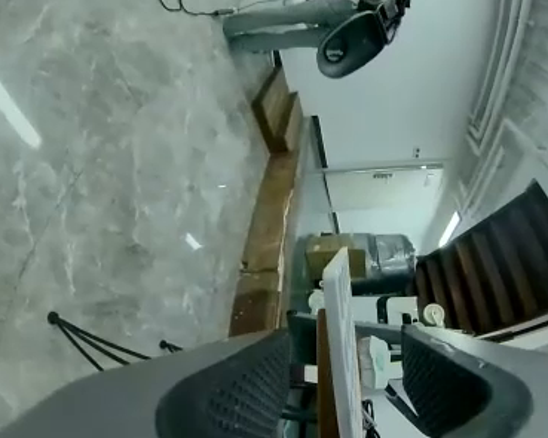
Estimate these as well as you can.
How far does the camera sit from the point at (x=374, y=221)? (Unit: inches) That's 164.7 in.
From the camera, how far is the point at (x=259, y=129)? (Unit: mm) Close to 1922 mm.
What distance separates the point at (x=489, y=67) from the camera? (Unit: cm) Depth: 147.7 cm.
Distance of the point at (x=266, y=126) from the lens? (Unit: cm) It's roughly 189.5 cm from the lens.
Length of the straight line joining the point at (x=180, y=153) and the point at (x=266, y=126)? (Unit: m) Looks like 1.043 m.
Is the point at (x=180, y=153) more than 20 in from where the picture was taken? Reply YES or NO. YES.
